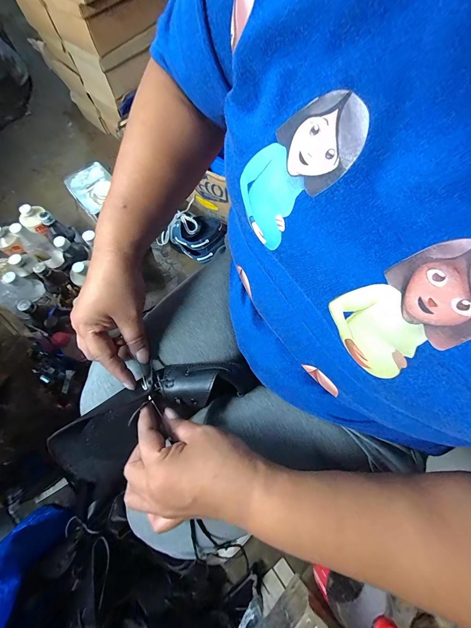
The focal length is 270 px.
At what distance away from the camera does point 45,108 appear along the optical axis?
113.8 centimetres

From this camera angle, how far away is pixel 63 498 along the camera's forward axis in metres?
0.631

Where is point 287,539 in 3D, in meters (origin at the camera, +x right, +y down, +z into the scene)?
(0.037, 0.160, 0.191)

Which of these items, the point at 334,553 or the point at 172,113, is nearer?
the point at 334,553

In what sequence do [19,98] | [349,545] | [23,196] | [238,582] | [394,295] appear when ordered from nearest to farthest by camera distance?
[394,295]
[349,545]
[238,582]
[23,196]
[19,98]

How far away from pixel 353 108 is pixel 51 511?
86.7cm

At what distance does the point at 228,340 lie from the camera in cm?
32.2

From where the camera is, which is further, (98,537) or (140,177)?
(98,537)

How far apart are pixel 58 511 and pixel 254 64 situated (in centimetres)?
85.5

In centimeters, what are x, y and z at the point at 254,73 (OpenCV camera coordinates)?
(1.0, -13.2, 14.8)

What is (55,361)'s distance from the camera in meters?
0.688

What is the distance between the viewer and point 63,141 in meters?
1.044

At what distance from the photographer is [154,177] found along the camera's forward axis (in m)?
0.257

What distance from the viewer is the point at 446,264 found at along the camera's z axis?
11.8 centimetres

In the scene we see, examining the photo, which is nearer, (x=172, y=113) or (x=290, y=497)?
(x=290, y=497)

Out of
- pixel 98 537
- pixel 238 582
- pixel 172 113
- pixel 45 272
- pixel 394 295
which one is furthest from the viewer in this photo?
pixel 45 272

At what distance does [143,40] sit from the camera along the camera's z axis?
0.796 m

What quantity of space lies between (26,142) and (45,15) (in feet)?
1.467

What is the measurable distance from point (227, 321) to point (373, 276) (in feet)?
0.686

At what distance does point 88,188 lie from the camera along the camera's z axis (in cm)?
67.7

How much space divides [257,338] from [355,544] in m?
0.169

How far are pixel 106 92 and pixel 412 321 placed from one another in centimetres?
114.2

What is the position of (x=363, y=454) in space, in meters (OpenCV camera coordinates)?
(0.127, 0.139, 0.266)
